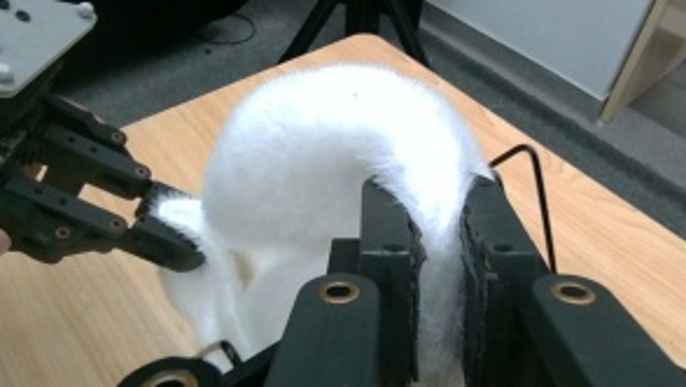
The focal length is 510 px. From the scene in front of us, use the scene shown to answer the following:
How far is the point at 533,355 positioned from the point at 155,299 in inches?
13.59

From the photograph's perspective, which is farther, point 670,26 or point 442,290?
point 670,26

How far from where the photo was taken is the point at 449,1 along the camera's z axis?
5.403ft

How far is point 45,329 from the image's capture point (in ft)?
1.179

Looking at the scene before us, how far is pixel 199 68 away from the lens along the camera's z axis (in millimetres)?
1642

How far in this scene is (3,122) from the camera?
0.649 ft

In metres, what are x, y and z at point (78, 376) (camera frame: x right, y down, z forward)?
(-0.167, 0.116, 0.337)

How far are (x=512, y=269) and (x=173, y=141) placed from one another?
0.454 meters

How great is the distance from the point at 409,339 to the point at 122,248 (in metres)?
0.195

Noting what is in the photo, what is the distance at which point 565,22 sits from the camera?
1.350 meters

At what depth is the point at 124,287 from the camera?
0.380 metres

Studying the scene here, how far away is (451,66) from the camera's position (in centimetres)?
163.4

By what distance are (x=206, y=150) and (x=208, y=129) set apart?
0.030 m

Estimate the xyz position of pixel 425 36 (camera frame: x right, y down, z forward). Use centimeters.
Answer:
(29.1, -54.9, 173.4)

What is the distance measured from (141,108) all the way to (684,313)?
1.453 meters

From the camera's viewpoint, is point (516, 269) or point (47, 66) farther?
point (47, 66)

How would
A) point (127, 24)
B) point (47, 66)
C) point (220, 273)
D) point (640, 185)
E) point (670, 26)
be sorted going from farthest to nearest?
1. point (127, 24)
2. point (640, 185)
3. point (670, 26)
4. point (220, 273)
5. point (47, 66)

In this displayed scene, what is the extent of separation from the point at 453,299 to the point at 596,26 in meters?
1.442

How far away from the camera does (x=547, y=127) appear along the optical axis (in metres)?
1.404

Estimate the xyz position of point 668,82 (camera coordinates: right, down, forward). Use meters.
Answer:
(1.049, -0.357, 1.537)

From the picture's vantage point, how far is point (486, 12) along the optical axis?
1551 mm

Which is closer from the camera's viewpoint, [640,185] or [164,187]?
[164,187]

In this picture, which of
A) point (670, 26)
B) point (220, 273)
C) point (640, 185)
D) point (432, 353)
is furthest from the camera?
point (640, 185)
